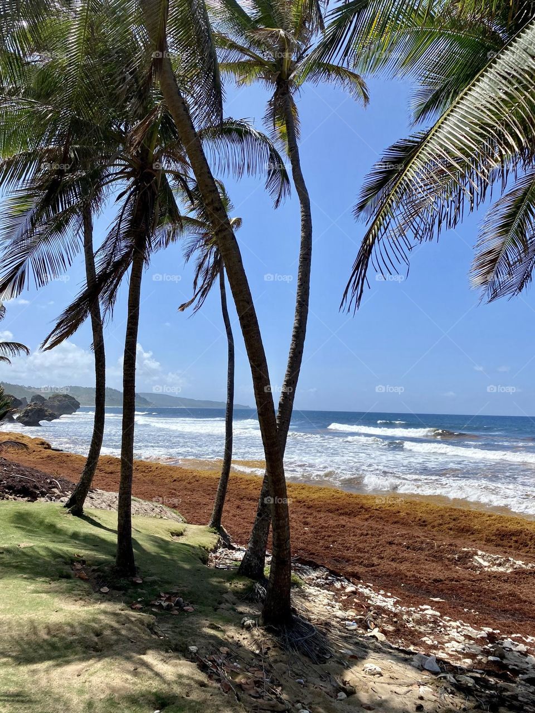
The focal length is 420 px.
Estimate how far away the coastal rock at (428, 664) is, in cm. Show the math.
Edge pixels: (412, 660), (440, 669)
Physical size ≈ 31.1 cm
Size in the image = √((440 − 412)² + (669 − 660)²) = 29 px
Depth = focal length × physical size ÷ size in the image = 420 × 31.1 ÷ 29 = 450.4 cm
